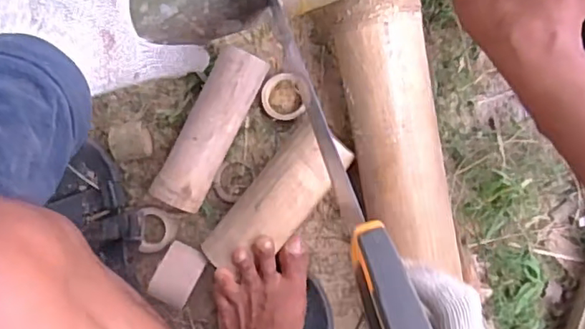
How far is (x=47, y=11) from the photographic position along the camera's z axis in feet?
1.351

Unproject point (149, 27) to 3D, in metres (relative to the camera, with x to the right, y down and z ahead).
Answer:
(-0.114, -0.109, 0.456)

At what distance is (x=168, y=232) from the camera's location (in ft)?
2.128

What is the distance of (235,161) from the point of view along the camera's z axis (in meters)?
0.651

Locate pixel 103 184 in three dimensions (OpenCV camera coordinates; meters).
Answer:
(-0.210, 0.023, 0.632)

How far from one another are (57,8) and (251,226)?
28.1 centimetres

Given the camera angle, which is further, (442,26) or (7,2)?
(442,26)

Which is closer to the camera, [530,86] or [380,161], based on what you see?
[530,86]

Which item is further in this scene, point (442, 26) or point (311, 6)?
point (442, 26)

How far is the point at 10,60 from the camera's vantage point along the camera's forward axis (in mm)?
391

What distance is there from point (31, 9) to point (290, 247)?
350 millimetres

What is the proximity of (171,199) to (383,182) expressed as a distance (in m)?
0.224

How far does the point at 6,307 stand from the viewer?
22.2 cm

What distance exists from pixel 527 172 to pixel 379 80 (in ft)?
0.805

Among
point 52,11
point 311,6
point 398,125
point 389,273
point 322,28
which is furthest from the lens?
point 322,28

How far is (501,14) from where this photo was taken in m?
0.524

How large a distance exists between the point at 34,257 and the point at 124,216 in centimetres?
39.5

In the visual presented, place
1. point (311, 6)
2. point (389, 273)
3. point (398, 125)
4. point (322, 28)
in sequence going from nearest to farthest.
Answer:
1. point (389, 273)
2. point (311, 6)
3. point (398, 125)
4. point (322, 28)

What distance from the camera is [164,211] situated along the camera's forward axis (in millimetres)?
645

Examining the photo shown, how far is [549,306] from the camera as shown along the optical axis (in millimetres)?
662

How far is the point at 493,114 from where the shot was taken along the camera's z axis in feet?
2.231

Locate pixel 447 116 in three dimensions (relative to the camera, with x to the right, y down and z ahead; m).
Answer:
(0.182, -0.056, 0.665)

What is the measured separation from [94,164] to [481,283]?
1.497 ft
